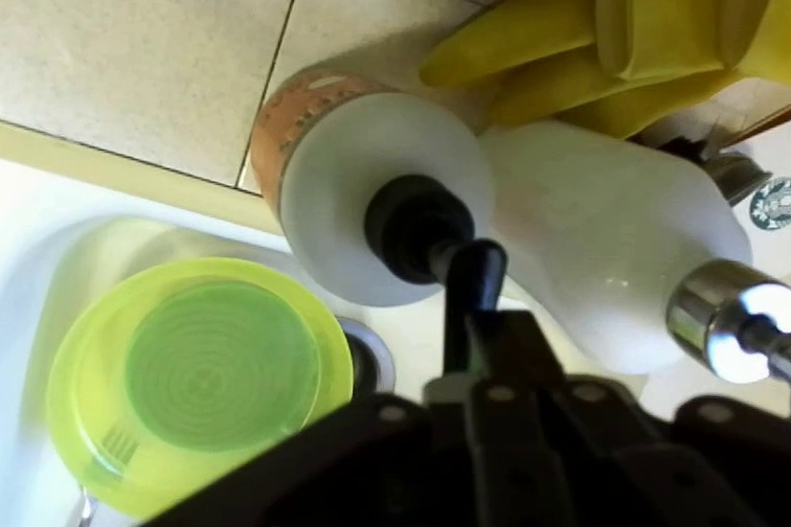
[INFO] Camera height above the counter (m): 0.327
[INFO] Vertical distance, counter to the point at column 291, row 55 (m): 0.000
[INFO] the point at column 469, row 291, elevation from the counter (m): 0.183
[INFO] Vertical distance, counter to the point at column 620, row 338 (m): 0.133
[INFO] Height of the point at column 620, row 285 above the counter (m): 0.132
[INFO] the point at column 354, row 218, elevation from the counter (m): 0.123
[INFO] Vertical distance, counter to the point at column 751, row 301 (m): 0.170
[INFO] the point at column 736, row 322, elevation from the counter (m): 0.169
